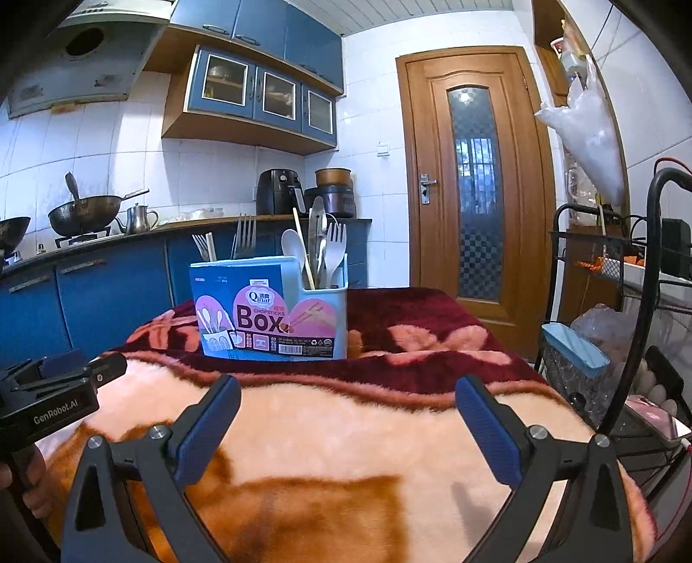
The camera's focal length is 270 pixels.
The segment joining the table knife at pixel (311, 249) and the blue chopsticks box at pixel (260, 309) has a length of 0.102 metres.
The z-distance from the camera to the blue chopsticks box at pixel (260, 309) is 0.268 metres.
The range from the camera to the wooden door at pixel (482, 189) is 1.233 metres.
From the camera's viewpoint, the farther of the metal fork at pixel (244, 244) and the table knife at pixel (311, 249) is the table knife.
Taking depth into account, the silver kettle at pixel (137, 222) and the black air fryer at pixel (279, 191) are 0.728 metres apart.
